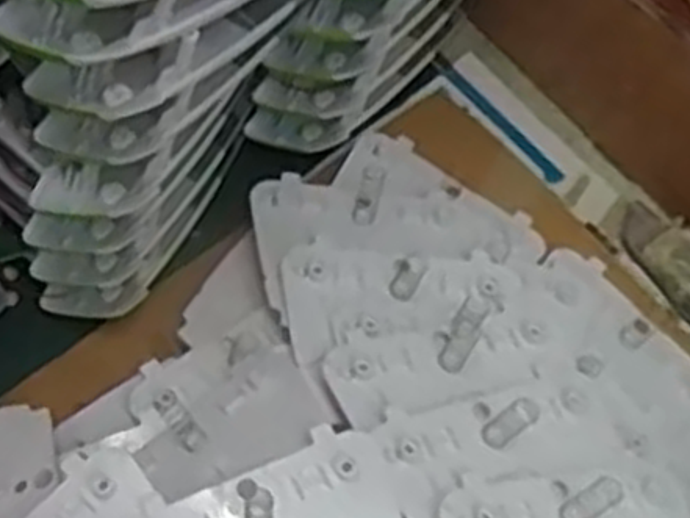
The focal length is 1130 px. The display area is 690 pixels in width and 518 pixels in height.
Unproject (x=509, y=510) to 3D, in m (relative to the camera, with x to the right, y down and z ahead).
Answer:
(0.048, 0.077, 0.354)

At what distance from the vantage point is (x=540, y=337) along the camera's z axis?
0.40m

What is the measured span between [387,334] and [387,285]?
21 millimetres

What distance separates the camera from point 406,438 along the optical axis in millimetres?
362

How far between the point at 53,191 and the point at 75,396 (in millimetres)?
87

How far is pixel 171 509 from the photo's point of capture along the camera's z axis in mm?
341

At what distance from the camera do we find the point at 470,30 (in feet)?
1.67

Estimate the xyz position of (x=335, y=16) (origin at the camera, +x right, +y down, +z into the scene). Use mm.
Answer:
(-5, -85, 406)

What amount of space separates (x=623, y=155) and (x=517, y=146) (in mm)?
42

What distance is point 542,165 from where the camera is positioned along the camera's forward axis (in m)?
0.49

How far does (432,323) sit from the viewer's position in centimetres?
40.2

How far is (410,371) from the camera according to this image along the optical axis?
386 mm

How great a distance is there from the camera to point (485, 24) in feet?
1.66

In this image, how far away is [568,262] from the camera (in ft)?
1.51

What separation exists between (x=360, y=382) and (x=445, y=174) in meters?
0.12

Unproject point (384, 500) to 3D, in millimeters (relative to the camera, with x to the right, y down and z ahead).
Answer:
(11, 73, 348)
